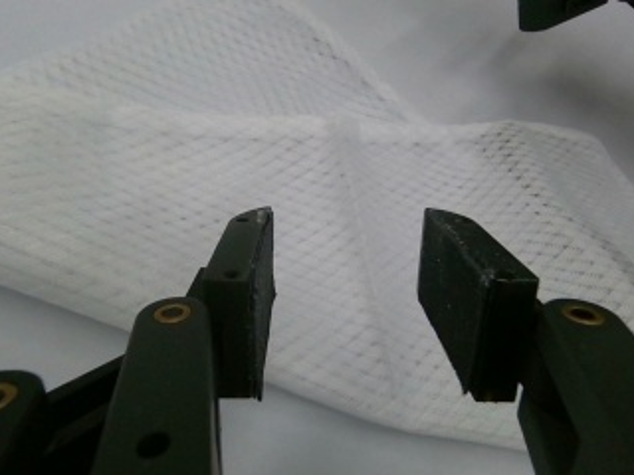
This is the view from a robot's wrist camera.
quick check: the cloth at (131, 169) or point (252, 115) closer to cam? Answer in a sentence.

Comparing how far the cloth at (131, 169) and point (252, 115) are from the camera, the nearer is the cloth at (131, 169).

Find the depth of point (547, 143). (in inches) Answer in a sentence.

The camera sees point (547, 143) at a depth of 11 inches.

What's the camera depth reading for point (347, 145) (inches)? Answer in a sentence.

The distance between the camera and point (347, 145) comes out to 8 inches.

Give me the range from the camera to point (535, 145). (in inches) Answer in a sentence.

The estimated depth of point (535, 145) from the camera is 10 inches.

